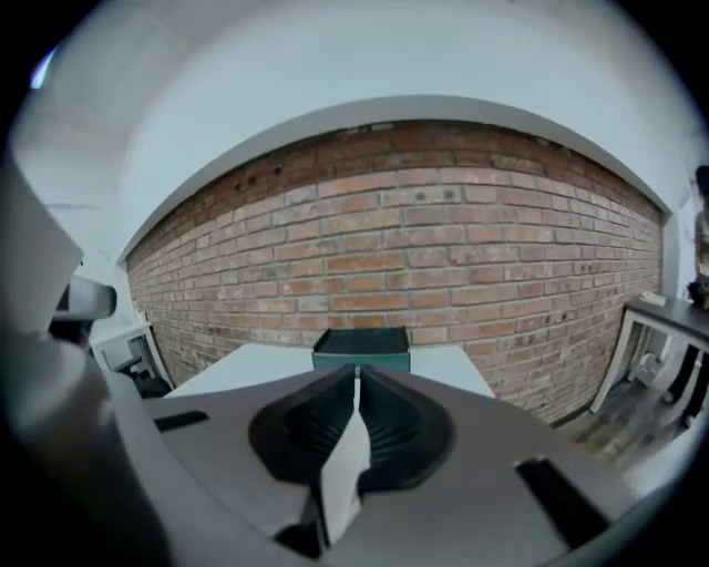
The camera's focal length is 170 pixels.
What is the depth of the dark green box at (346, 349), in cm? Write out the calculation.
Physical size ≈ 24.5 cm
Edges: (312, 349), (409, 349)
Size in pixels = 409 − 312 = 97 px
Distance = focal length × physical size ÷ size in pixels = 170 × 24.5 ÷ 97 = 42.9 cm
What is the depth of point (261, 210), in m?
0.526
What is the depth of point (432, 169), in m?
0.411
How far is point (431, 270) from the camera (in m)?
0.456
